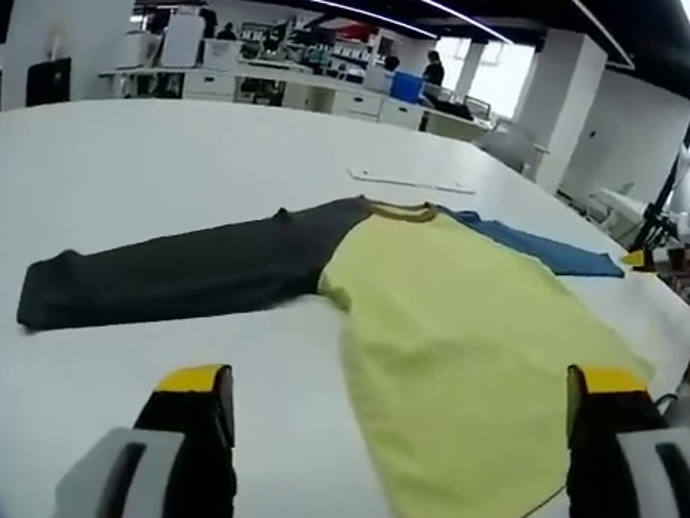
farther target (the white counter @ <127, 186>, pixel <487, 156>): pixel <487, 156>
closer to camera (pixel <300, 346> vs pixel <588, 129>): pixel <300, 346>
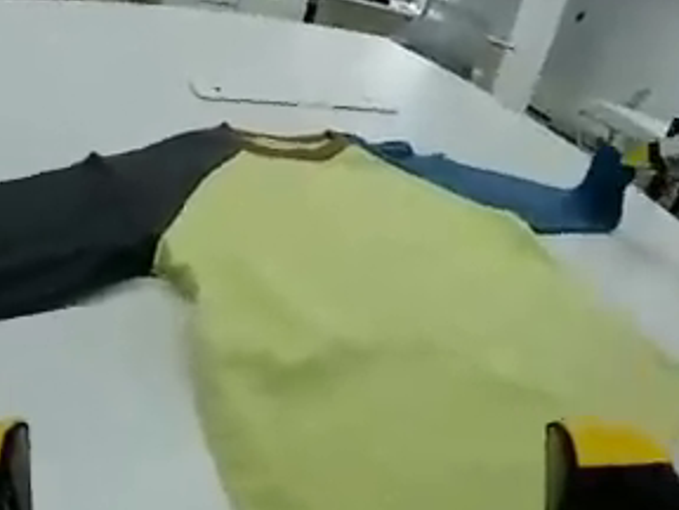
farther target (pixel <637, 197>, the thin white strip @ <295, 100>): pixel <637, 197>
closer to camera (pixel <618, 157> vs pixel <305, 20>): pixel <618, 157>
